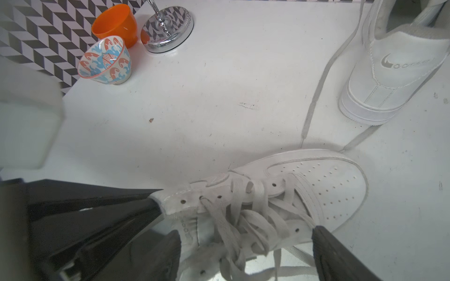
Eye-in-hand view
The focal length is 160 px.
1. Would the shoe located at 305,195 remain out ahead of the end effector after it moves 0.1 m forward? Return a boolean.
False
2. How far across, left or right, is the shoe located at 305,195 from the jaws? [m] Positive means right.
0.063
